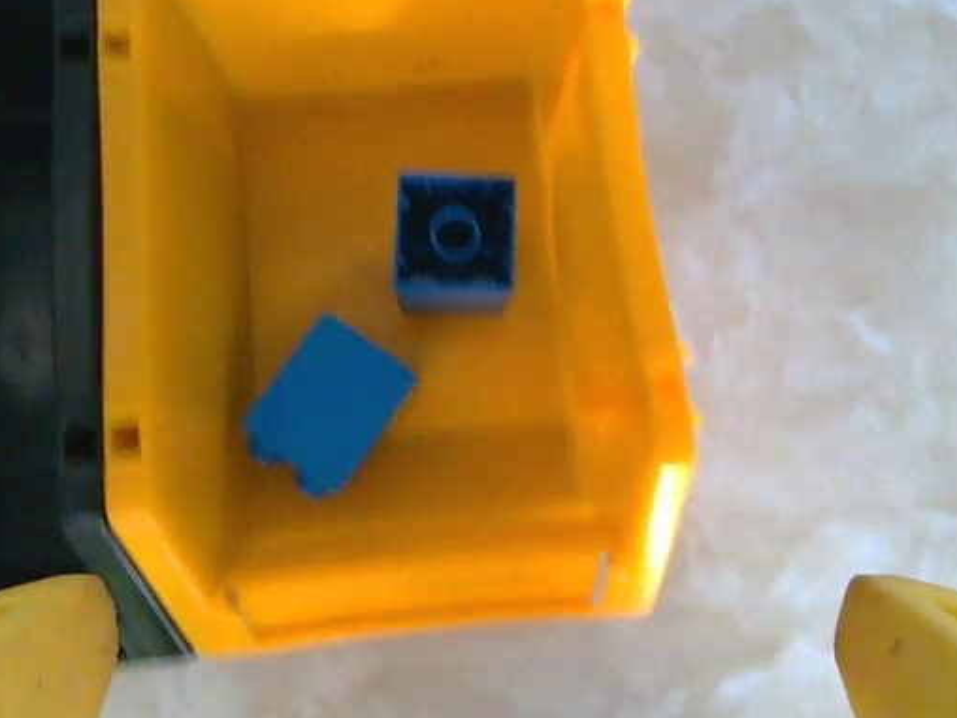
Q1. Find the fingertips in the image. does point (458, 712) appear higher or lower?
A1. lower

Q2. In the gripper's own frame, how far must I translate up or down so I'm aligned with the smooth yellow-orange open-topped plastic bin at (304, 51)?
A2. 5.3 centimeters up

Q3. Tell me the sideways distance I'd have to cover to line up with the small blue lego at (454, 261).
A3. 0.5 centimeters left

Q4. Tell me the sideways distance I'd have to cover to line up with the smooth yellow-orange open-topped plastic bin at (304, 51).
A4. 4.9 centimeters left

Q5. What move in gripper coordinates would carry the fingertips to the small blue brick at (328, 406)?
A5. 3.8 centimeters left / 3.0 centimeters down / 10.0 centimeters forward

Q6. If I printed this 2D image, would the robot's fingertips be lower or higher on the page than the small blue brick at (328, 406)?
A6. lower

